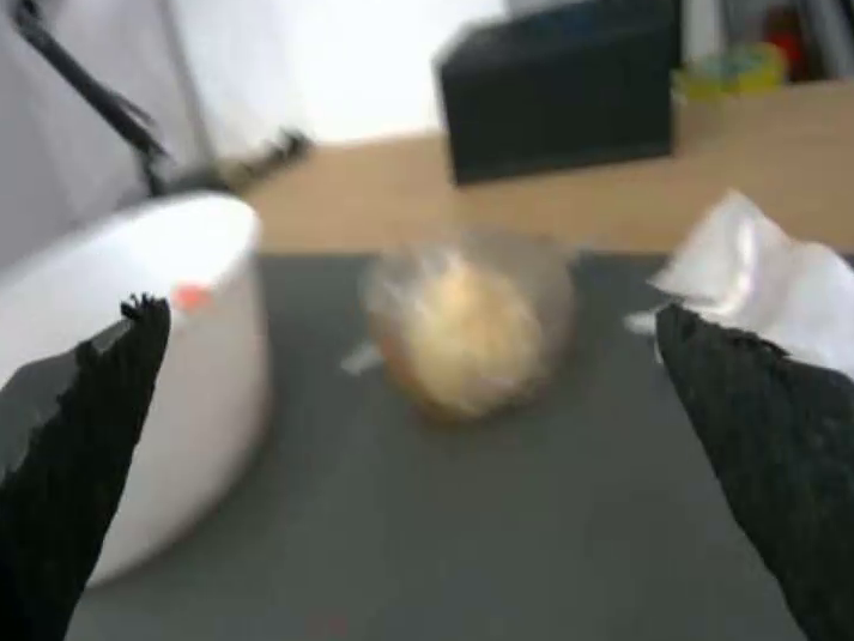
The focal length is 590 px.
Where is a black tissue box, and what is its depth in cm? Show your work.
Location: (559, 86)
Endpoints: (441, 100), (671, 67)
Size in the image = √((671 − 441)² + (100 − 67)²) = 232 px
Actual size ≈ 19.4 cm
Distance from the camera = focal length × actual size / size in the image = 590 × 19.4 / 232 = 49.3 cm
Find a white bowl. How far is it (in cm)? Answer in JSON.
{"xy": [200, 404], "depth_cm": 30.0}
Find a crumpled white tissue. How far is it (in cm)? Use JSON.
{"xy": [805, 296], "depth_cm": 27.8}
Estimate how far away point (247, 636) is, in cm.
25.5
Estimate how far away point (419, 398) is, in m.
0.33
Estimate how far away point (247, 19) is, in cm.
86.8
